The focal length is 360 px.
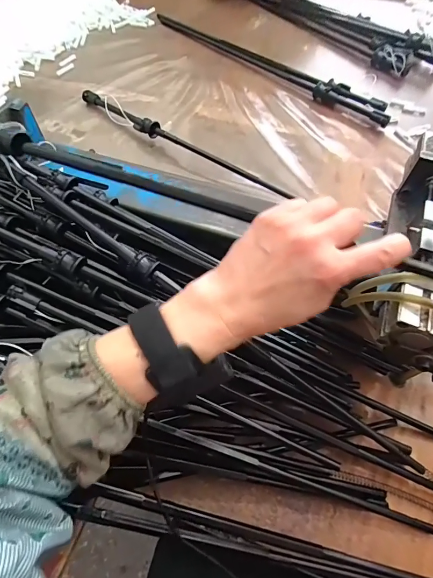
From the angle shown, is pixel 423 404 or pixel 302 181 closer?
pixel 423 404

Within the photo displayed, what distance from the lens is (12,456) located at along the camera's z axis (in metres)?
0.20

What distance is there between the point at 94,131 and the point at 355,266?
615 millimetres

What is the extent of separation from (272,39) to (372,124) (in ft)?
1.06

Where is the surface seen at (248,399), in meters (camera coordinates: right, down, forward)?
(0.033, 0.115, 0.374)

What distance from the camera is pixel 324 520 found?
1.210ft

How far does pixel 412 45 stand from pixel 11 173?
79.1 cm

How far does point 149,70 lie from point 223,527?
0.82 m

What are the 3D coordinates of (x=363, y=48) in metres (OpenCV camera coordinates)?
(0.316, -0.515, 0.768)

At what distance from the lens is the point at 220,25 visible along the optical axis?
2.713ft

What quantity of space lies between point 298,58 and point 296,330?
2.156 feet

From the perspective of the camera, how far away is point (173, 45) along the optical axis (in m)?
0.79

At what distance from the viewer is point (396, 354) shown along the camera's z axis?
0.35 m

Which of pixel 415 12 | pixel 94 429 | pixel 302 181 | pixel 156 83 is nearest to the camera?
pixel 94 429

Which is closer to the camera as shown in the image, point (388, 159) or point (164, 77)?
point (388, 159)

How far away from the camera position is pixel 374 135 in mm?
675

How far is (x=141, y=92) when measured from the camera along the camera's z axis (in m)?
0.73

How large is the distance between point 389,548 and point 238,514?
151 mm

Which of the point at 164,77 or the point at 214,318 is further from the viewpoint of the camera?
the point at 164,77

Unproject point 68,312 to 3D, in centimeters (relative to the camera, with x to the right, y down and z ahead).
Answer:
(-15.8, 2.6, 38.3)

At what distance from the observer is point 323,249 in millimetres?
222

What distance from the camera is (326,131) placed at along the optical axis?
66.4 centimetres

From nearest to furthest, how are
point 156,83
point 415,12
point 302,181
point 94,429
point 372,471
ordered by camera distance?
1. point 94,429
2. point 372,471
3. point 302,181
4. point 156,83
5. point 415,12
